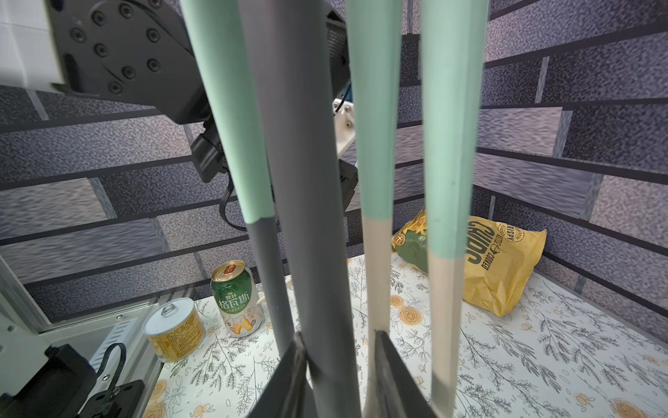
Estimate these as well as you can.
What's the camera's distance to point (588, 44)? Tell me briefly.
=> Around 364 mm.
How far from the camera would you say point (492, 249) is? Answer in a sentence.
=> Point (492, 249) sits about 436 mm away.
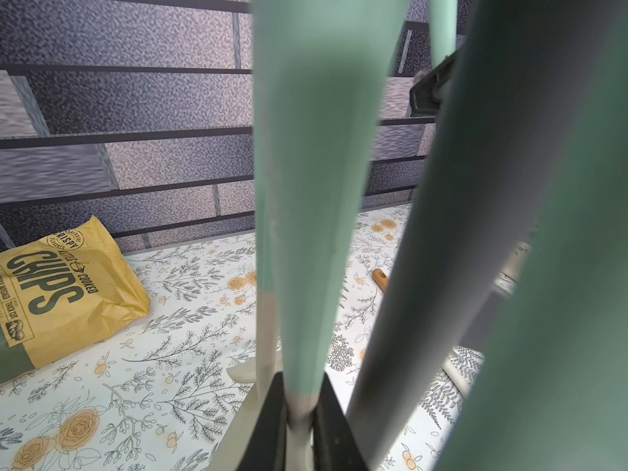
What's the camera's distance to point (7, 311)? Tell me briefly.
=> Around 286 mm.
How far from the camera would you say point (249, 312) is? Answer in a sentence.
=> Point (249, 312) sits about 421 mm away.
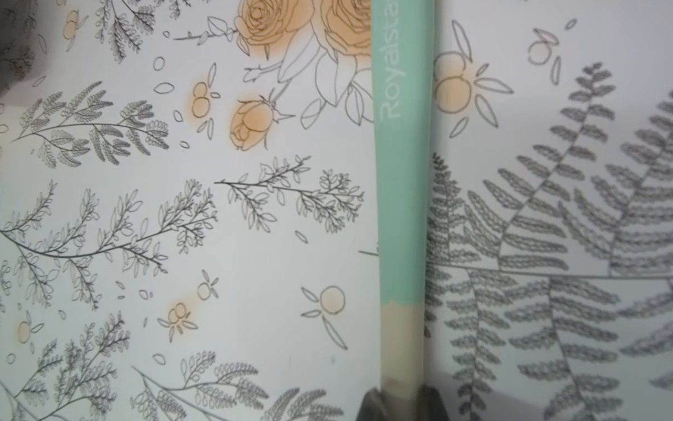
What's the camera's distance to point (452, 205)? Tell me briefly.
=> Around 97 mm.
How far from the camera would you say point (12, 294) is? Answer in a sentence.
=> Point (12, 294) sits about 199 mm away.
